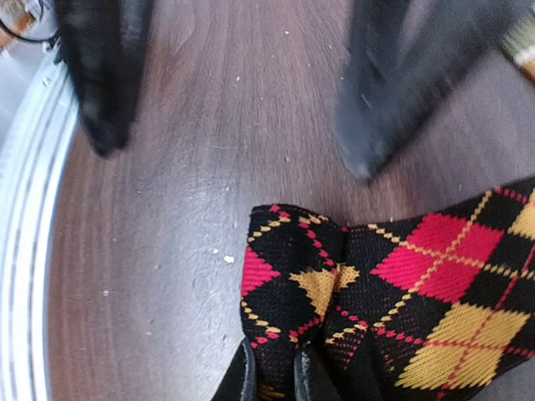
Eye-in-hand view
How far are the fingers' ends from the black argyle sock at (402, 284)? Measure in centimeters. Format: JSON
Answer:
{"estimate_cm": 5.1}
